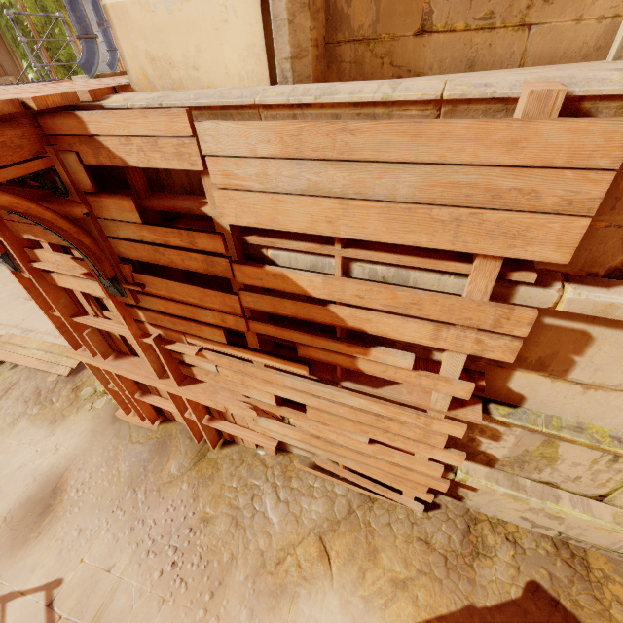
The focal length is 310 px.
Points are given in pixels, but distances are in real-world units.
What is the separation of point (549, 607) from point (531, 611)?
6.9 inches

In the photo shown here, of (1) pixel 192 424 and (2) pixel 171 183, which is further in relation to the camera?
(1) pixel 192 424

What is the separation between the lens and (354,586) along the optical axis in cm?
339

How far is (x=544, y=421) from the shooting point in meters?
2.43

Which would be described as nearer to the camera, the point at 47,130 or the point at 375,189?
the point at 375,189

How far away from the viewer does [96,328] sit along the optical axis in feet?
13.5

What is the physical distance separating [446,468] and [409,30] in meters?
3.71

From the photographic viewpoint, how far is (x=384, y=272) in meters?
2.02

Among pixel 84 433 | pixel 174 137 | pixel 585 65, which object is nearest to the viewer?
pixel 174 137

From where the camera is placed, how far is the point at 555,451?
8.48 ft

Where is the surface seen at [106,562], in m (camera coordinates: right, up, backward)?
(-2.61, -3.20, -3.97)

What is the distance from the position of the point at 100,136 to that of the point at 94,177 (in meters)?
0.85

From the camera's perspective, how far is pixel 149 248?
8.44ft

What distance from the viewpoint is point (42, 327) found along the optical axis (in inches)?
331

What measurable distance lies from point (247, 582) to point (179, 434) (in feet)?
7.89

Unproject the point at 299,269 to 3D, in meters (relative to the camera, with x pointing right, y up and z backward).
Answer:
(-0.10, 0.34, -2.50)

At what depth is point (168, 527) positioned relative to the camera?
4.20 metres

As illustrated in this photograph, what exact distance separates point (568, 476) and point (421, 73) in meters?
3.55

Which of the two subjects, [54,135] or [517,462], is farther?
[517,462]

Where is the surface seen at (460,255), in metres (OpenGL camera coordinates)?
(0.88, 0.33, -1.84)

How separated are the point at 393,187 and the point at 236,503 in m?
4.51

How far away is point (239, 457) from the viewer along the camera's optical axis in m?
4.75

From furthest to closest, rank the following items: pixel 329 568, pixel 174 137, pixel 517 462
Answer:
pixel 329 568
pixel 517 462
pixel 174 137
